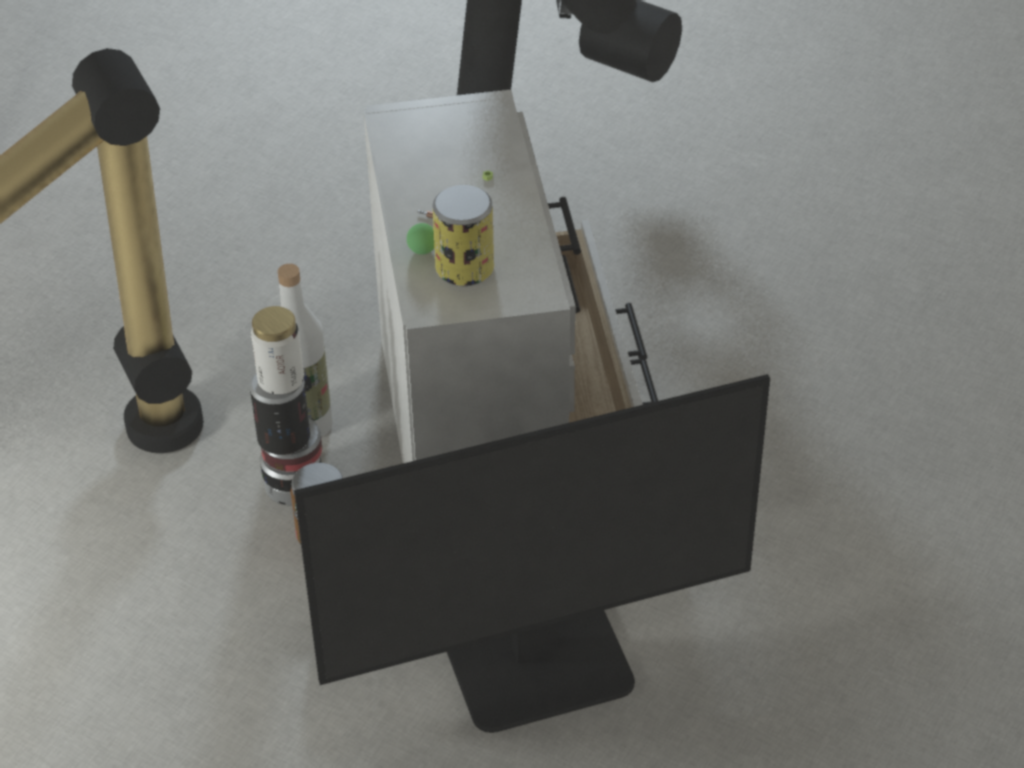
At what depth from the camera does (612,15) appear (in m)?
3.006

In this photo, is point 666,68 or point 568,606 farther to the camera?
point 666,68

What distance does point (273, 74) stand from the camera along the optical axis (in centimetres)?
370.0

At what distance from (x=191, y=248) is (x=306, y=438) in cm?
59.1

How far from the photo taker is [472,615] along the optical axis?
2665 mm

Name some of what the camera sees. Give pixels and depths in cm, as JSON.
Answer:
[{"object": "monitor", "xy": [533, 549], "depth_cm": 261.3}]

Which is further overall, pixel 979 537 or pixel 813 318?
pixel 813 318

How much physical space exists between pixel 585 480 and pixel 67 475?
0.873 m

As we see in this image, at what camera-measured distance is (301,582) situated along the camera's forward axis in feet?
9.499

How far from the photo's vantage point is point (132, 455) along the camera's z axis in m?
3.066

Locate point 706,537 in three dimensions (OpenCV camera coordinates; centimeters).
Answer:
(24.8, 19.6, 270.6)

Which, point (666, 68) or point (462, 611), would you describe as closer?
point (462, 611)

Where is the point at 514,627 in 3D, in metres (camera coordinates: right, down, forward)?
(0.003, 0.311, 2.709)

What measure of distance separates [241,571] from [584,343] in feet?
1.914

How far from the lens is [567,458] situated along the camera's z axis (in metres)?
2.515

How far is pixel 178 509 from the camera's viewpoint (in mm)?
2992

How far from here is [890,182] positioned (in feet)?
11.393

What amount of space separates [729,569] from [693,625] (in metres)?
0.111
